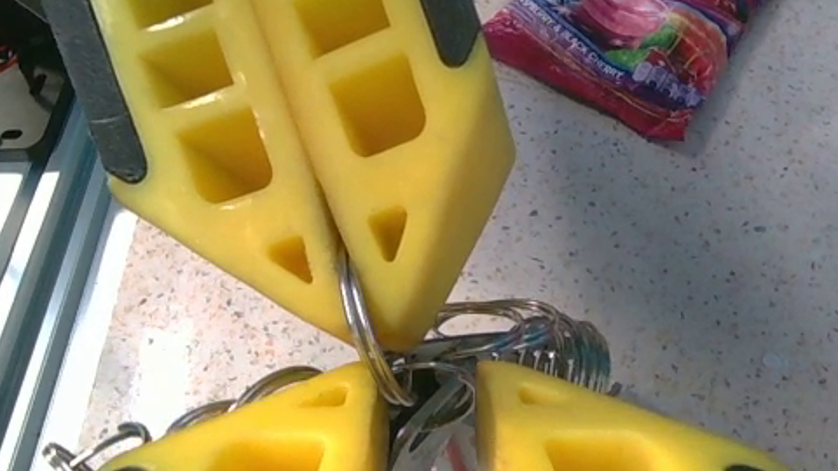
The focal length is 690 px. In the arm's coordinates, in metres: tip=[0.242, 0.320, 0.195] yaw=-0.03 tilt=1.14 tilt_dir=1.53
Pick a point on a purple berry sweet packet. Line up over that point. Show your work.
Purple berry sweet packet: pixel (629, 23)
Where the gripper would land: (431, 415)
Error right in the picture ≈ 0.112 m
Error up in the picture ≈ 0.251 m
Picture right, in the arm's axes = (cos(yaw), sin(yaw)) = (cos(-0.03), sin(-0.03)) = (1.000, -0.030)
Picture up, in the arm's axes = (-sin(yaw), cos(yaw)) = (0.030, 1.000)
Move = error right * picture right + error up * picture up = 0.112 * (1.000, -0.030) + 0.251 * (0.030, 1.000) = (0.120, 0.248) m
New position = tip + move = (0.242, 0.320) + (0.120, 0.248) = (0.362, 0.568) m
Length of the move = sqrt(0.120^2 + 0.248^2) = 0.276 m
Lined up before the move (within 0.02 m)? 0.276 >= 0.02, so no
